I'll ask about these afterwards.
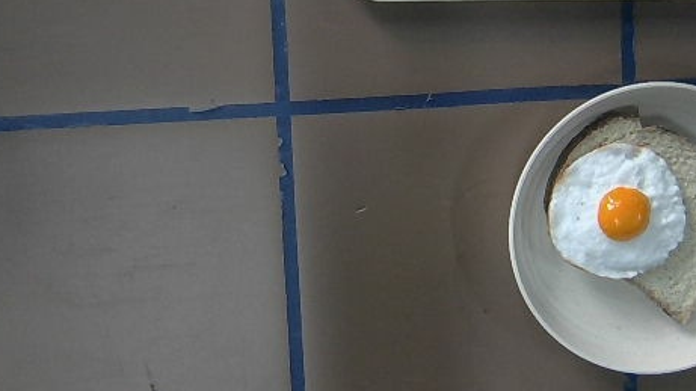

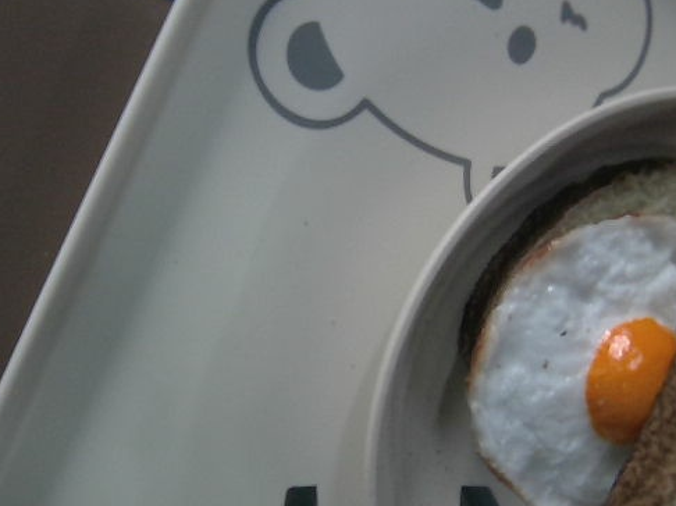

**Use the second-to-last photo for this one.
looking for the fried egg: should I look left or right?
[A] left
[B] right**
B

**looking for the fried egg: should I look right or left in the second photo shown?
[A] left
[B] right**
B

